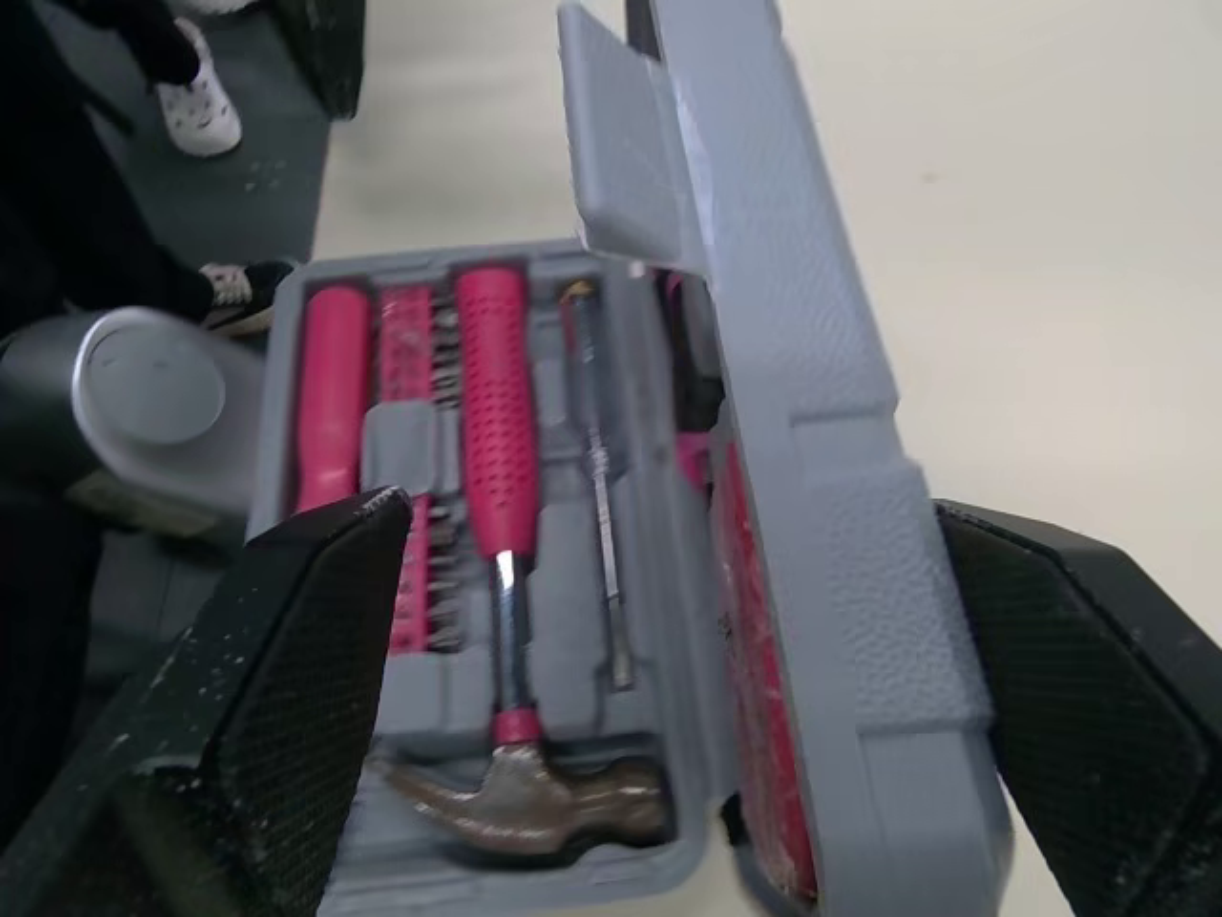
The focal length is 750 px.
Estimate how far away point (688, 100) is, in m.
0.103
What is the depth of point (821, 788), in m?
0.070
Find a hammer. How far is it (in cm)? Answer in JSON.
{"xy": [531, 810], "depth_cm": 18.9}
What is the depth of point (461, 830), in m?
0.190
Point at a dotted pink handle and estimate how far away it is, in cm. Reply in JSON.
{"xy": [489, 295], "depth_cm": 25.2}
